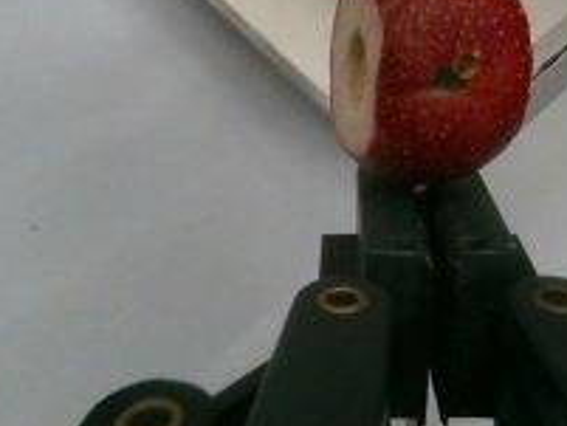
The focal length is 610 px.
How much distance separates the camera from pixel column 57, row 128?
6.5 inches
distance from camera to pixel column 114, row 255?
5.9 inches
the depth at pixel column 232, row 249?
6.0 inches
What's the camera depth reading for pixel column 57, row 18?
7.1 inches
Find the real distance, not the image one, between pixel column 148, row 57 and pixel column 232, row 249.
2.5 inches
